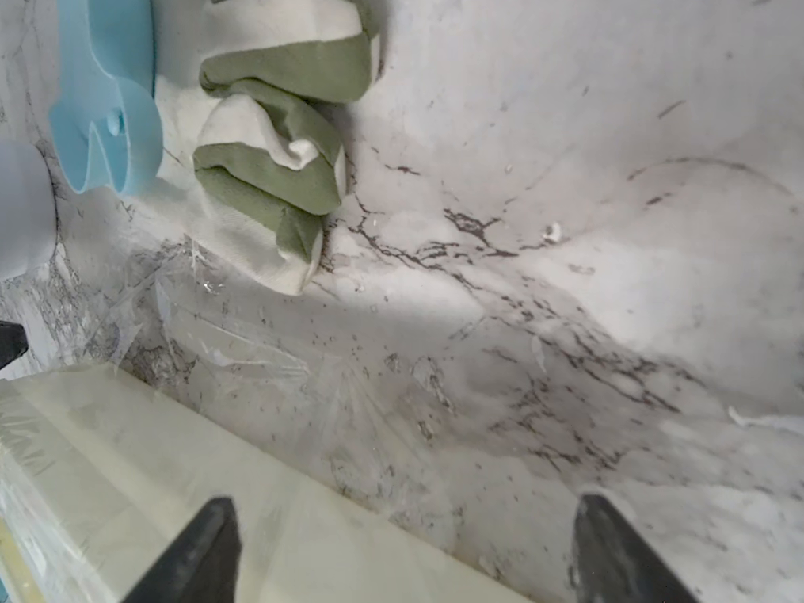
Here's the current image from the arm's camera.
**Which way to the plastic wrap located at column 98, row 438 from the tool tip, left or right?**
I'm going with left.

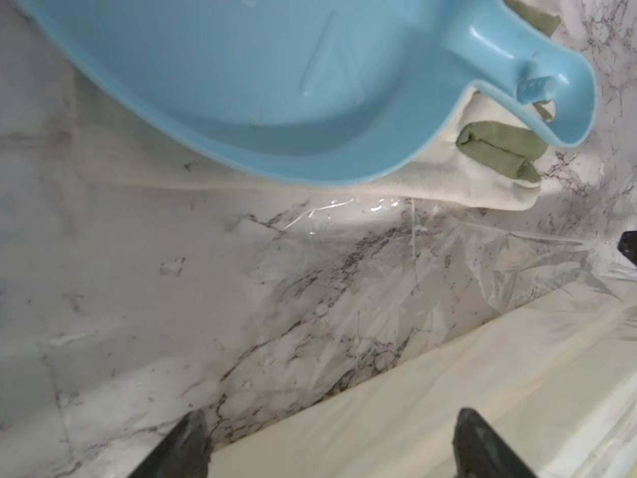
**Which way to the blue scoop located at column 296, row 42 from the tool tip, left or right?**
I'm going with left.

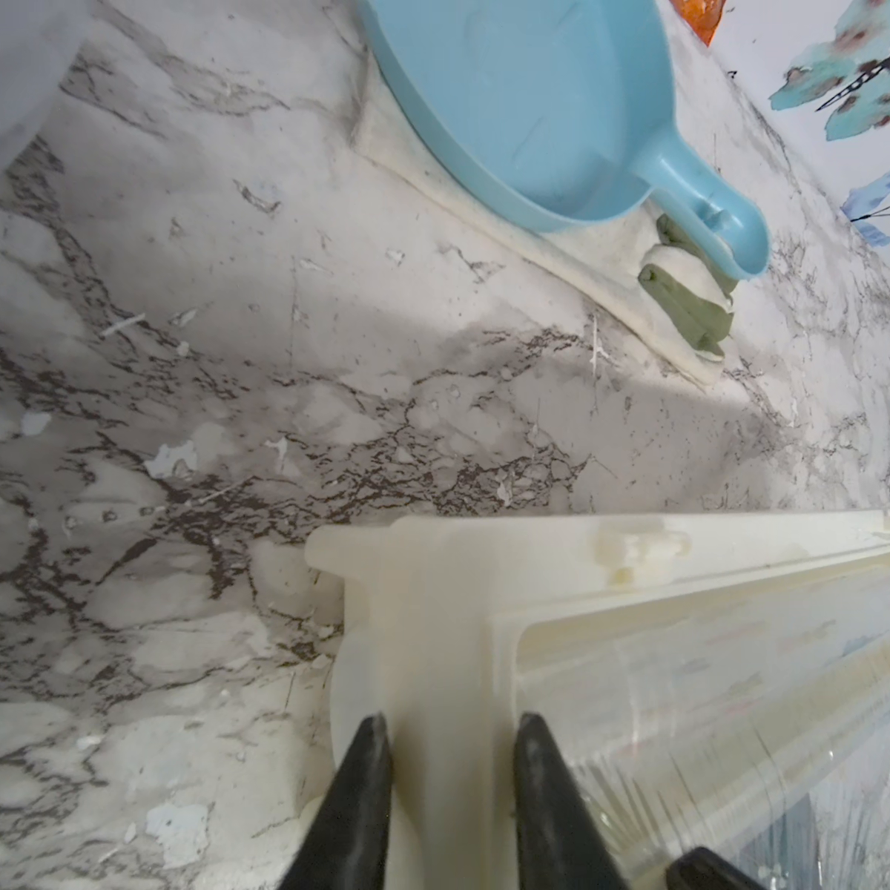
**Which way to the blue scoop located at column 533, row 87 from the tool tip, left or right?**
I'm going with right.

